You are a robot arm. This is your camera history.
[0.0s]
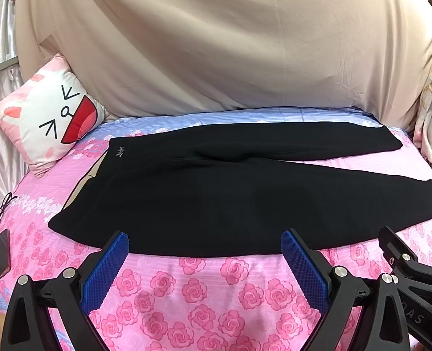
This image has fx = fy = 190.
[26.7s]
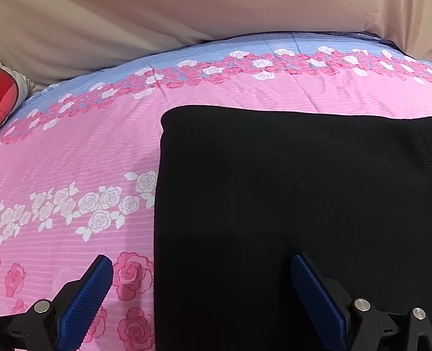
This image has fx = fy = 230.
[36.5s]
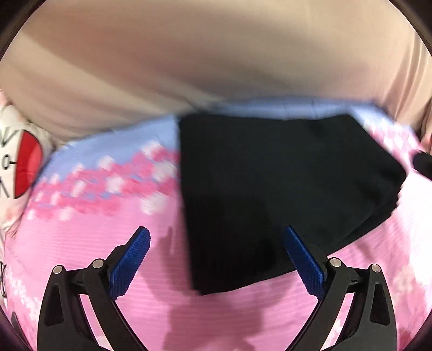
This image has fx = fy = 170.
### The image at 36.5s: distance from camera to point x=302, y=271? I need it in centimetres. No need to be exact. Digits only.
8

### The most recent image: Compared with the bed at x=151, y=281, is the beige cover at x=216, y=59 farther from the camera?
yes

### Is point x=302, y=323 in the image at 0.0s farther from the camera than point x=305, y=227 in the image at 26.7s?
yes

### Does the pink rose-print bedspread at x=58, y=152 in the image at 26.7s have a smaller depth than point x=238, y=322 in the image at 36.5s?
no

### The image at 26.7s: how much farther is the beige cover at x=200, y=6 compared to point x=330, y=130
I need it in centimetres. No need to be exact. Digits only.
19

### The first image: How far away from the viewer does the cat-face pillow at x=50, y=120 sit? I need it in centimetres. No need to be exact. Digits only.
41

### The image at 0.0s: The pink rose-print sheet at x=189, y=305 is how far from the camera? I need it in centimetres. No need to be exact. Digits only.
18

